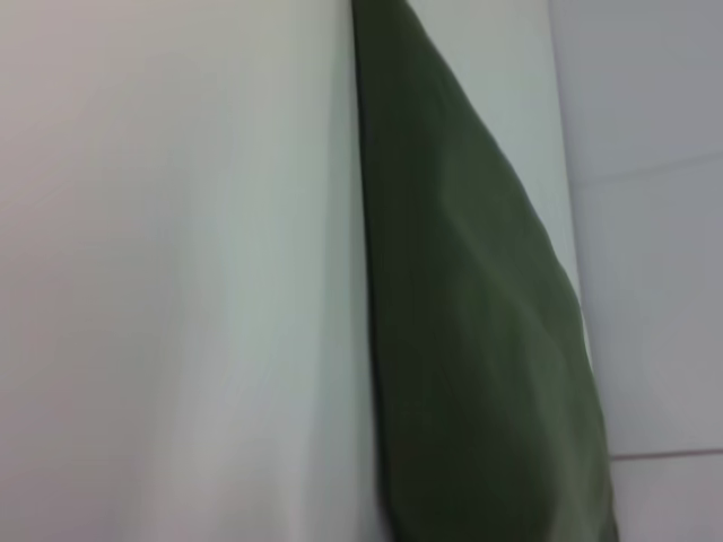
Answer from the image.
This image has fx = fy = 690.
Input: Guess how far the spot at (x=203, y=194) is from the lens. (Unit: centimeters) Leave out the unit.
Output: 16.7
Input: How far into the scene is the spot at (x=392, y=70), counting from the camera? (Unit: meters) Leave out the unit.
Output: 0.298
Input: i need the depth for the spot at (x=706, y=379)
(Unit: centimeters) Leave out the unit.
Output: 80.1
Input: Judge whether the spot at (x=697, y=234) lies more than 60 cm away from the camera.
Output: yes
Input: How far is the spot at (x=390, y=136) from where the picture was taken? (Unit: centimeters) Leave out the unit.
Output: 28.9
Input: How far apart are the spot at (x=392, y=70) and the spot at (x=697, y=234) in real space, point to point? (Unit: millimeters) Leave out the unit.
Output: 711
